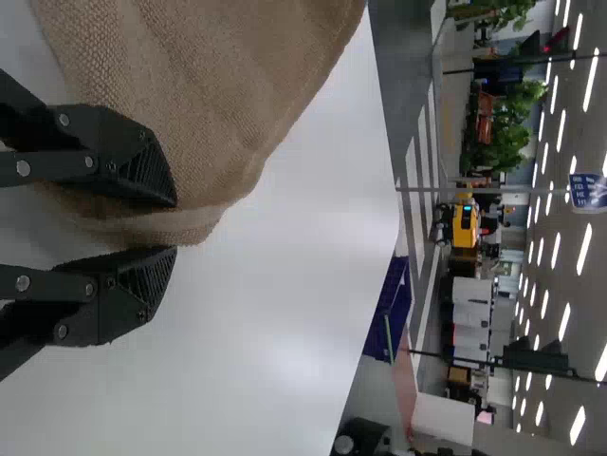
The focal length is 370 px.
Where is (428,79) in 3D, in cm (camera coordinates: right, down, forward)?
(194.8, -225.3, 575.9)

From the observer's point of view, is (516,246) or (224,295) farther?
(516,246)

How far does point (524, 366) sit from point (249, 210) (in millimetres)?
5421

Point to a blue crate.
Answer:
(391, 309)

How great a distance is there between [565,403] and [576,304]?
1893 millimetres

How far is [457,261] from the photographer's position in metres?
9.223

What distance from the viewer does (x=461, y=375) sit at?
9651 mm

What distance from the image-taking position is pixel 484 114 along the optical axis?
10.576 m

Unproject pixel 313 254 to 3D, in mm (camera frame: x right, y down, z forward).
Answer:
(12, 33, 413)

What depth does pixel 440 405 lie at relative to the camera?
19.143 ft

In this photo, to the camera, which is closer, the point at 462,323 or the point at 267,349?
the point at 267,349

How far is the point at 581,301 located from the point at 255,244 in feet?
26.642

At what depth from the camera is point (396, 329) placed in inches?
86.01

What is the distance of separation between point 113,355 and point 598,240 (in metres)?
7.667

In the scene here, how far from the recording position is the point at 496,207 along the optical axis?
30.993ft

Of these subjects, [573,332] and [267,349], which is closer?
[267,349]

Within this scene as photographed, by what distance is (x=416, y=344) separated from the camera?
5.941 meters

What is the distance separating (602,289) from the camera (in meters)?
5.802
